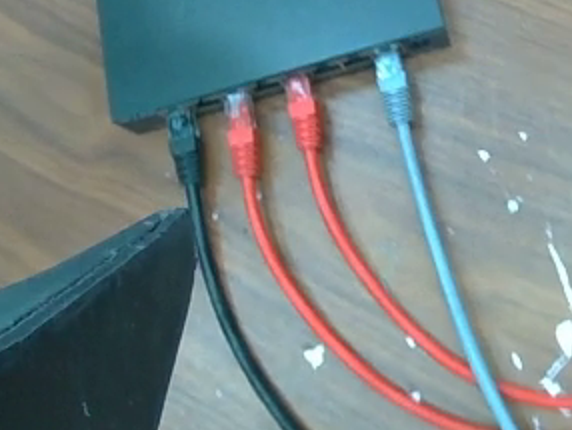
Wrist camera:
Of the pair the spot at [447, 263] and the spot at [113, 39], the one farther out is the spot at [113, 39].
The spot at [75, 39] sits 16 inches from the camera.
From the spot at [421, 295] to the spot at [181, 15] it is 7 inches.
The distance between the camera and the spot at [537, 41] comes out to 13 inches.
